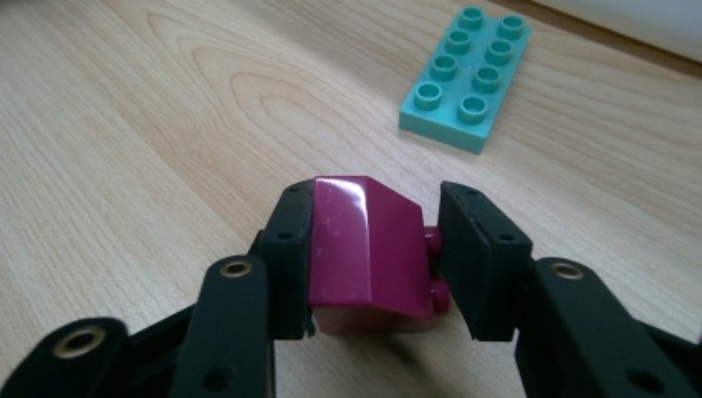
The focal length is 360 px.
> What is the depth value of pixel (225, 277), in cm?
Around 6.5cm.
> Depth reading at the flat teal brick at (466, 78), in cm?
Around 13.3cm.
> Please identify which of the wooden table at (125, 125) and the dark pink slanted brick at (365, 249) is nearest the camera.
The dark pink slanted brick.
